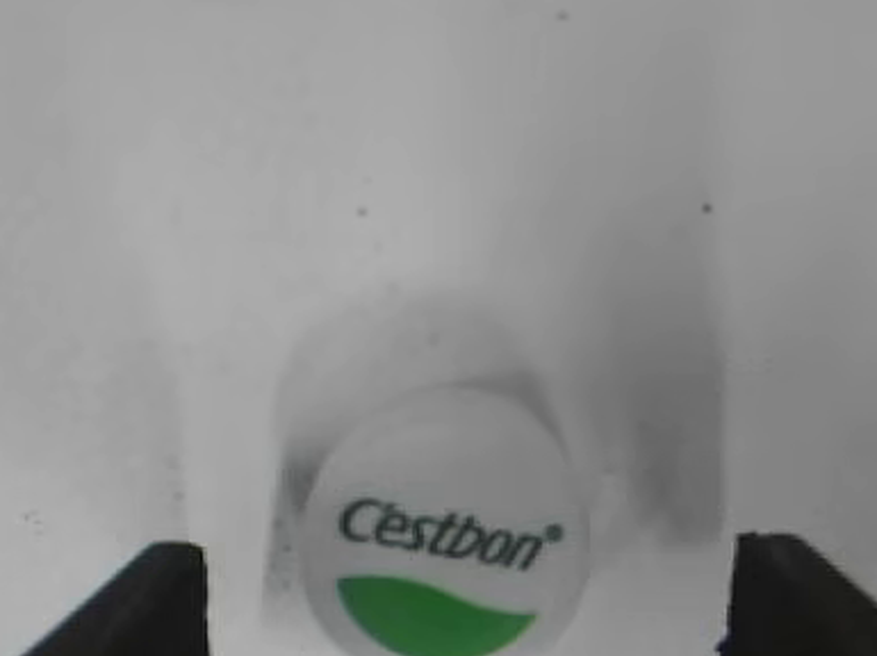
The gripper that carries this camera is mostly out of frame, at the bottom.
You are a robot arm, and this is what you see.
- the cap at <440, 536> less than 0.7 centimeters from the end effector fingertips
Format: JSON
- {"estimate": false}
